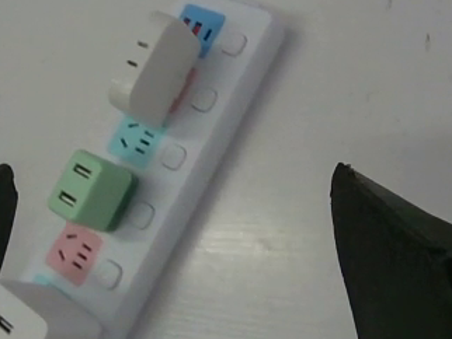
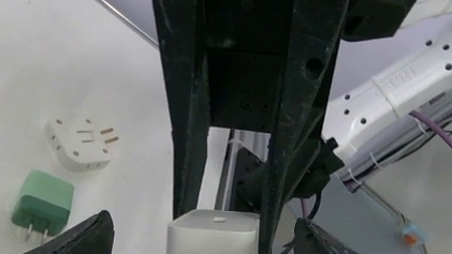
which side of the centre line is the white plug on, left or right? Left
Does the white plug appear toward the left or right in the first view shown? Left
